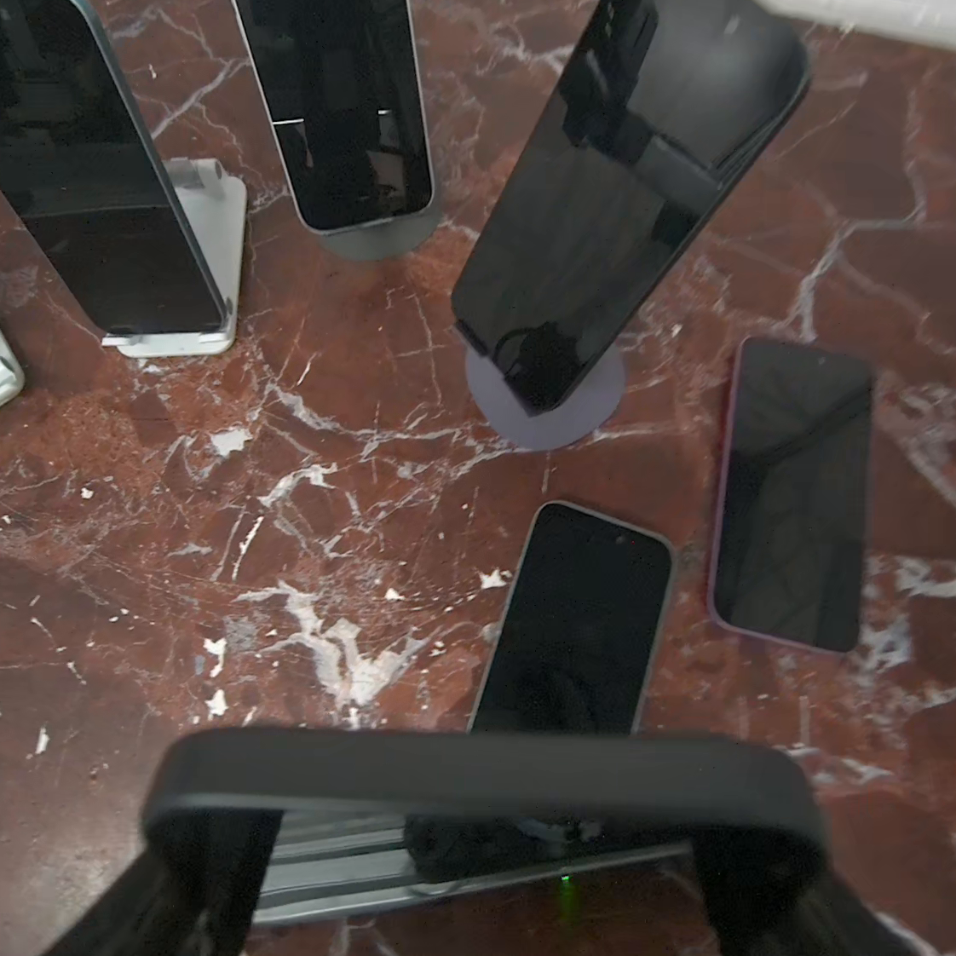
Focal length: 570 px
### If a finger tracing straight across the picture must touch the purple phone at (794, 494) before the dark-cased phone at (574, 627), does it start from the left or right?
right

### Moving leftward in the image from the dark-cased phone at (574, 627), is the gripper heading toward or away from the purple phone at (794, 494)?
away from

